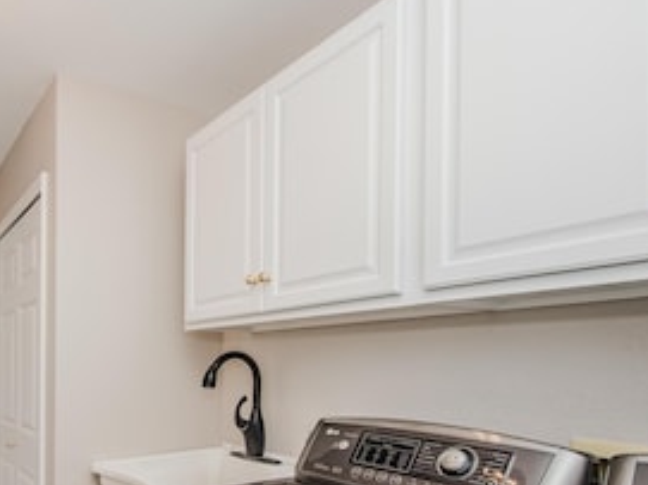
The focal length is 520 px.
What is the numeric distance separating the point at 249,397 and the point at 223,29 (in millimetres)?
1356

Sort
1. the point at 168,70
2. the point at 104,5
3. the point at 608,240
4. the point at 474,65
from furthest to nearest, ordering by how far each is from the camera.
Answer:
the point at 168,70
the point at 104,5
the point at 474,65
the point at 608,240

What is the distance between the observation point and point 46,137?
2046mm

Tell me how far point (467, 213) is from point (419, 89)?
315 millimetres

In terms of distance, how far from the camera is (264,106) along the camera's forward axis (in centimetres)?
165

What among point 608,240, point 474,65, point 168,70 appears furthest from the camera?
point 168,70

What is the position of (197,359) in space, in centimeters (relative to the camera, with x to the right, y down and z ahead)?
(-57, 53, 214)

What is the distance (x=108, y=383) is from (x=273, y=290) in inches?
34.7

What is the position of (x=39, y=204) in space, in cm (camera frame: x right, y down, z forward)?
(-122, -15, 205)

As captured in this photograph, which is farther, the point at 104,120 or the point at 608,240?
the point at 104,120

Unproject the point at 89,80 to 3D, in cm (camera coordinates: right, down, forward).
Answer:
(-95, -62, 205)

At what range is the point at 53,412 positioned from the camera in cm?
172

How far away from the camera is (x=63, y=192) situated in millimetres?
1888

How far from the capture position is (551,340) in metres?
1.31

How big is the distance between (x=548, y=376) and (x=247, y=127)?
1097 millimetres

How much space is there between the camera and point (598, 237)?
0.98 m

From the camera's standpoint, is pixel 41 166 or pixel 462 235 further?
pixel 41 166

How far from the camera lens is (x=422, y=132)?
125 centimetres

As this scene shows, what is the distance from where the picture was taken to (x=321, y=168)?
56.5 inches

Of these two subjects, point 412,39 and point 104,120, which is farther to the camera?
point 104,120

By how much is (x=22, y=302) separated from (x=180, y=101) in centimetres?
115

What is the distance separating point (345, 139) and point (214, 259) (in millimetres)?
640

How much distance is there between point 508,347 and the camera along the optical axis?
137 cm
